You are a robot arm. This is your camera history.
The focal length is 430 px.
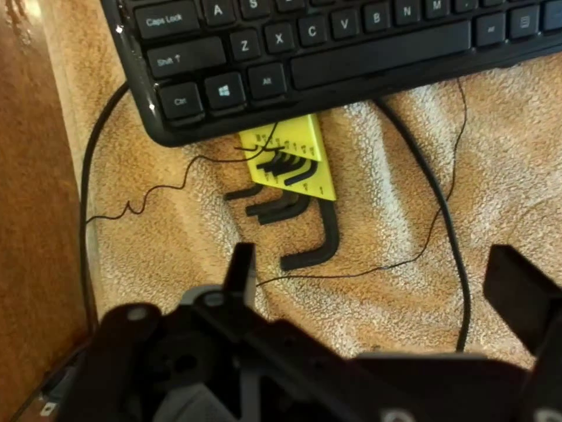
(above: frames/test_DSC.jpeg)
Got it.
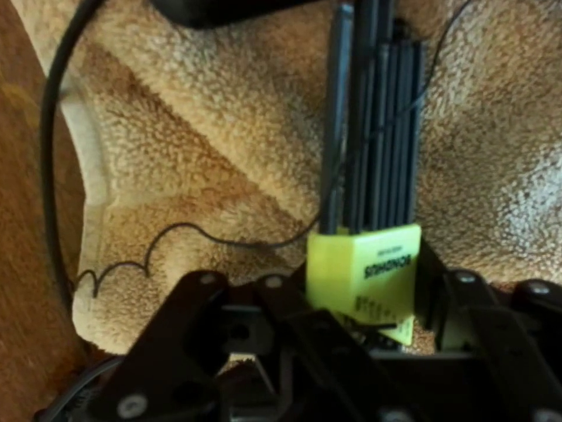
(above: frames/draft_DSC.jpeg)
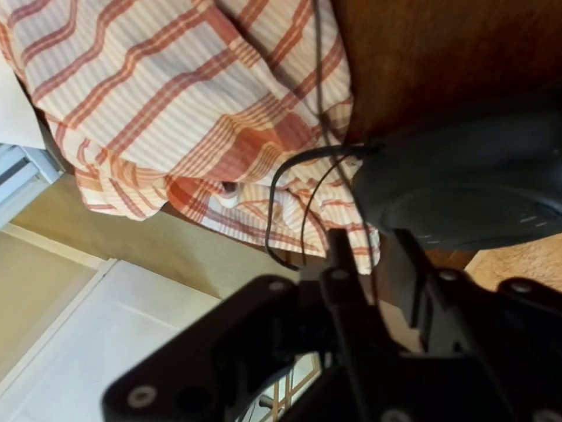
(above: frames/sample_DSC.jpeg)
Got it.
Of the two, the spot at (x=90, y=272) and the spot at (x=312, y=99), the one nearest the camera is the spot at (x=312, y=99).
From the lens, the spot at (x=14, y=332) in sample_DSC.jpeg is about 278.2 centimeters away.
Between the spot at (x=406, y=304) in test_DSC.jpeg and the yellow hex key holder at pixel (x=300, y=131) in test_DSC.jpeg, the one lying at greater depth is the spot at (x=406, y=304) in test_DSC.jpeg.
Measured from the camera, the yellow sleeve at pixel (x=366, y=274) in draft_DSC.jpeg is 13.1 centimeters away.
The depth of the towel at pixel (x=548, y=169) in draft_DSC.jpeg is 16.4 centimeters.
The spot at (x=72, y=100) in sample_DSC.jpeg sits 27.1 centimeters from the camera.
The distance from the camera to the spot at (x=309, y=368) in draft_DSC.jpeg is 8.5 centimeters.
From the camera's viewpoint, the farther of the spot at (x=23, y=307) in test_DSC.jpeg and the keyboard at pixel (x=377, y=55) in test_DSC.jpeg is the spot at (x=23, y=307) in test_DSC.jpeg.
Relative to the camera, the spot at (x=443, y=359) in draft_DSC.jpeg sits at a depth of 9.5 centimeters.
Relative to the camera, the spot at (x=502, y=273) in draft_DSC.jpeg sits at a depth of 17.4 centimeters.
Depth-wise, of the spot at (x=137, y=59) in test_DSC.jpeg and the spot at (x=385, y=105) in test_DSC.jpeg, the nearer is the spot at (x=137, y=59) in test_DSC.jpeg.
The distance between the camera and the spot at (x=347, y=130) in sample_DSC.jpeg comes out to 29.7 centimeters.
